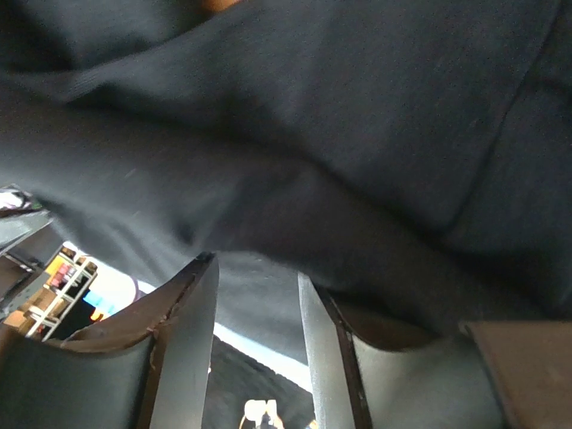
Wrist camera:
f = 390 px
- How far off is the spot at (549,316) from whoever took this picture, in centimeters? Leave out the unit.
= 9.5
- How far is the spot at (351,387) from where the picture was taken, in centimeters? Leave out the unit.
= 6.2
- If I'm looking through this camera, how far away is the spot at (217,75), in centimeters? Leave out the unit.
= 9.4
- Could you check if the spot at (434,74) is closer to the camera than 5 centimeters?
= Nope.
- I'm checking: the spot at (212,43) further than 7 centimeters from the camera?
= Yep.
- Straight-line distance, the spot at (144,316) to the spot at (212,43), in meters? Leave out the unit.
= 0.065
